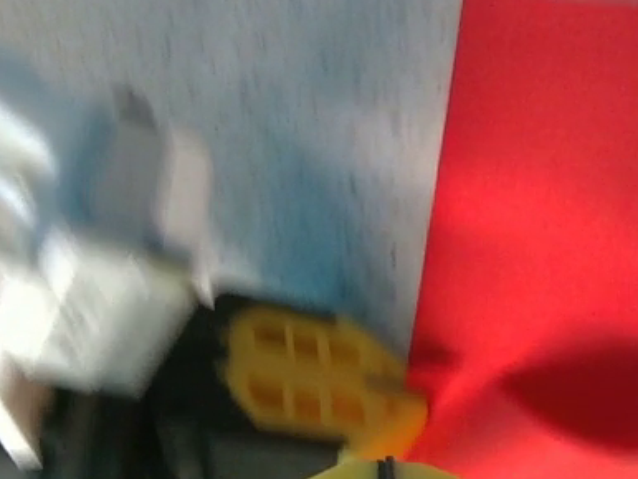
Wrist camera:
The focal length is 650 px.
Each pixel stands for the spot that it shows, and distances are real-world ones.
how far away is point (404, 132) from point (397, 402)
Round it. 8 cm
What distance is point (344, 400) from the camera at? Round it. 18 cm
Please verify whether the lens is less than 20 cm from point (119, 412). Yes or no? yes
